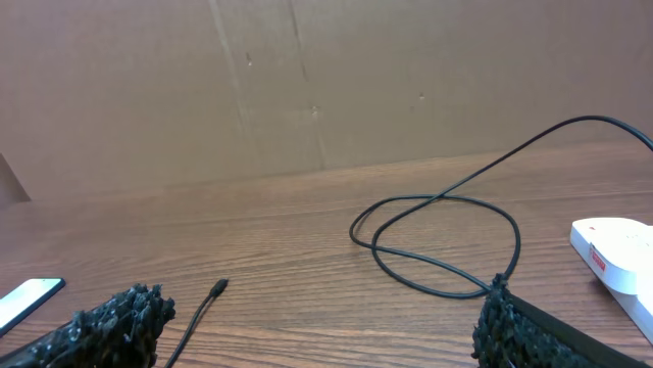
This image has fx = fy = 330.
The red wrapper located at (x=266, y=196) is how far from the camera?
I can't spot any red wrapper.
From where this photo was taken, how far away is the point at (x=261, y=305)?
Looking through the camera, the point at (x=261, y=305) is about 35.6 centimetres away.
Is it the point at (x=476, y=25) or the brown cardboard wall located at (x=305, y=83) that's closer to the camera?
In the comparison between the point at (x=476, y=25) and the brown cardboard wall located at (x=305, y=83), the closer to the camera is the point at (x=476, y=25).
